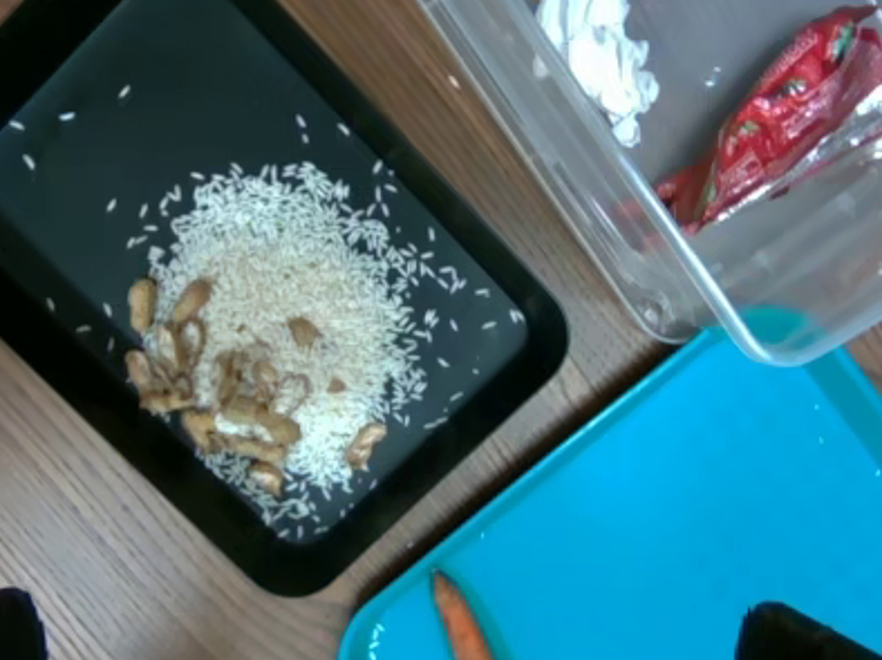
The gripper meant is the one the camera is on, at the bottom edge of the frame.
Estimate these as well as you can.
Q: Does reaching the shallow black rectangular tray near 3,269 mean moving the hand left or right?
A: left
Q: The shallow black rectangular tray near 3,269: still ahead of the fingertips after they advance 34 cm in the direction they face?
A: No
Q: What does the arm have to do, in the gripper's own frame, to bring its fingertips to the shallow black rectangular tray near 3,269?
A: Left: 18.7 cm; down: 3.7 cm; forward: 26.4 cm
